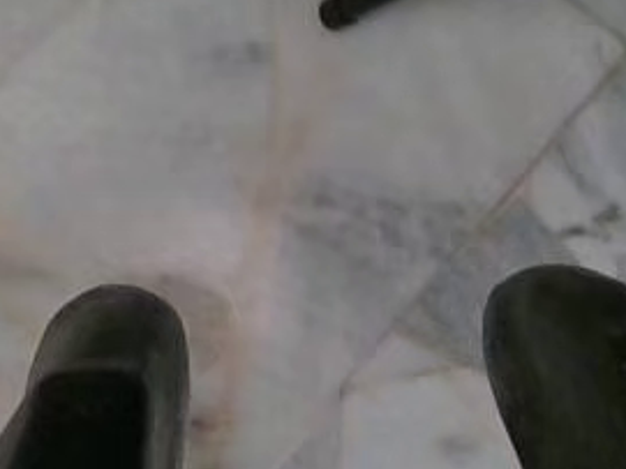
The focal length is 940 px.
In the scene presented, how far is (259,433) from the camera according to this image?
2.083ft

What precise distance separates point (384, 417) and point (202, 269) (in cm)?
16.1

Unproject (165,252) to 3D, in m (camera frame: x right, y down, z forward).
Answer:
(-0.103, 0.013, 0.641)

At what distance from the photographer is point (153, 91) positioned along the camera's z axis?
651 millimetres

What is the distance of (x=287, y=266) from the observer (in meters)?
0.648

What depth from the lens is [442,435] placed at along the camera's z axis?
2.113ft

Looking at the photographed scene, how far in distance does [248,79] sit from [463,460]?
30.1 centimetres

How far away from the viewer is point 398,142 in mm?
663

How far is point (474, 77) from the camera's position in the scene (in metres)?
0.672

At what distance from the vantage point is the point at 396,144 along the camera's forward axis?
2.174 feet

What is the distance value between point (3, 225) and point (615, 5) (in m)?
0.454

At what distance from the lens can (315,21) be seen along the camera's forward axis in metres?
0.666

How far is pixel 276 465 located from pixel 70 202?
22.9 cm

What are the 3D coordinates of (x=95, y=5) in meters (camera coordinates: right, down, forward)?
(-0.153, -0.160, 0.654)

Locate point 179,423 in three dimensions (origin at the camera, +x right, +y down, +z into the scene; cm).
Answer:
(-1.2, 1.7, 8.2)

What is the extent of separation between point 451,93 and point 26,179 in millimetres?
302

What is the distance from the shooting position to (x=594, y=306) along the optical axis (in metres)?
0.091

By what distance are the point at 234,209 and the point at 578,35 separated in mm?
270
